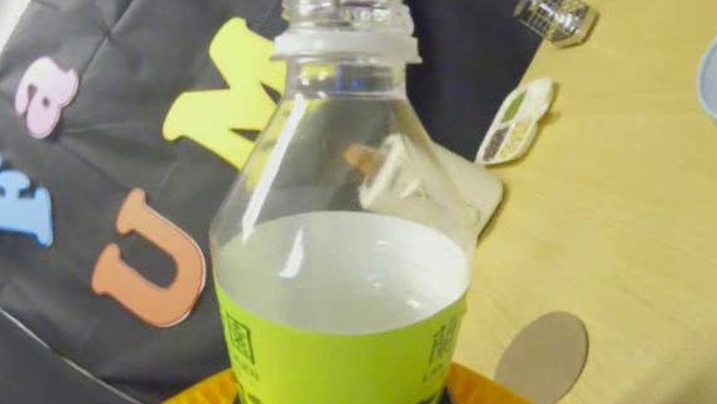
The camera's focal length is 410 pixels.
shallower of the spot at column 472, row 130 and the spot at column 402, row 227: The spot at column 402, row 227.
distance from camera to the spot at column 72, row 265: 34.1 in.
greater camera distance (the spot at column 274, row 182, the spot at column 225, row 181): The spot at column 225, row 181.
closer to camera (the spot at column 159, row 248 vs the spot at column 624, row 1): The spot at column 624, row 1.
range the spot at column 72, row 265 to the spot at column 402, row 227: 43.6 in.
